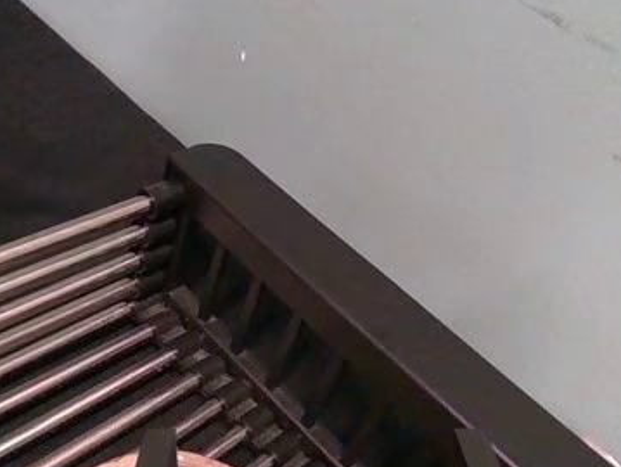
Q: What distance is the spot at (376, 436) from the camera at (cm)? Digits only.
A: 26.4
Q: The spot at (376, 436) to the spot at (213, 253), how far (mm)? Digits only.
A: 103
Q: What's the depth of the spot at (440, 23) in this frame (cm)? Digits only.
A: 31.2
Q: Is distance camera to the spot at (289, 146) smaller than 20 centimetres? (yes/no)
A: no
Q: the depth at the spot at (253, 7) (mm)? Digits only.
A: 386
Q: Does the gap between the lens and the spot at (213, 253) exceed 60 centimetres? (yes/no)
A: no
